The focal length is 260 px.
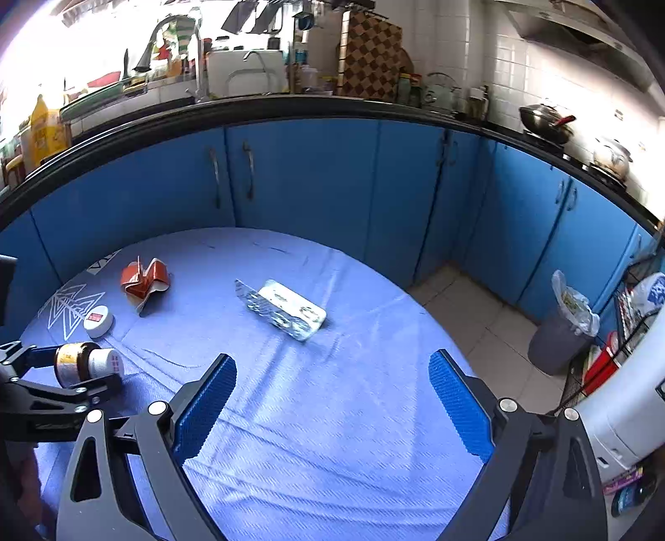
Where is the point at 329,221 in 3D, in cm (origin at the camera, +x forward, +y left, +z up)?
(61.0, 0.6, 14.9)

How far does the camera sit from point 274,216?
50.2 cm

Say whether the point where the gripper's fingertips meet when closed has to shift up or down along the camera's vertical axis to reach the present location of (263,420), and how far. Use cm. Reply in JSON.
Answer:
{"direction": "down", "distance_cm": 5.8}

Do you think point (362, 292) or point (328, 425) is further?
point (362, 292)

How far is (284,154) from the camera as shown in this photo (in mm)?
437

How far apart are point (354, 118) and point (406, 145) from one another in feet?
0.72

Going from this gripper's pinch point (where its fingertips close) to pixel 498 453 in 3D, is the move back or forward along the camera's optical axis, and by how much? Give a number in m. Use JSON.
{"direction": "back", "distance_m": 0.084}

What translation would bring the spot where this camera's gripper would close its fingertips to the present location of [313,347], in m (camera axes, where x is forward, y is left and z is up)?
(0.074, 0.016, -0.016)

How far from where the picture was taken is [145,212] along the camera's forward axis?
324mm

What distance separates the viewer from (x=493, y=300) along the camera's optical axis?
113.9cm

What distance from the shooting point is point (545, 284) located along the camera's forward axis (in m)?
0.88

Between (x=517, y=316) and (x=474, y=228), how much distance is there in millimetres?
510

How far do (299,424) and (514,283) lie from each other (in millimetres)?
1263

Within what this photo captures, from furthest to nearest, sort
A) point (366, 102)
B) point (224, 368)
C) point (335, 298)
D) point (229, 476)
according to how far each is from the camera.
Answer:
1. point (366, 102)
2. point (335, 298)
3. point (229, 476)
4. point (224, 368)

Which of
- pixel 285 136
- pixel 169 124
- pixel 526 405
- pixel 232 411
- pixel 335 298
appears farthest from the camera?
pixel 526 405

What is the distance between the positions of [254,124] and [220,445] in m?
0.45

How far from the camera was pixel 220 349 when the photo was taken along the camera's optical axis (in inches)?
7.65

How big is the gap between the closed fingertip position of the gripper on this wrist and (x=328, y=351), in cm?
7.4

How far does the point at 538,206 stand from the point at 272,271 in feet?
3.67

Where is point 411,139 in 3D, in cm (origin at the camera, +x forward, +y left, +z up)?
(62.7, -22.8, 41.1)

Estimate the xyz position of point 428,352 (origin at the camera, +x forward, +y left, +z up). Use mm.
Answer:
(201, -82, -59)

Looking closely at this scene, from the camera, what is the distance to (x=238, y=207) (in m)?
0.44

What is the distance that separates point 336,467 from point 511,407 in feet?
0.38

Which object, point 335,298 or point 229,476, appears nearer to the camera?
point 229,476

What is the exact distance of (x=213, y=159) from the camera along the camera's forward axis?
0.35 meters

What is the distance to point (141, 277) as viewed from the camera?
0.21 m

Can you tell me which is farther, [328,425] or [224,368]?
[328,425]
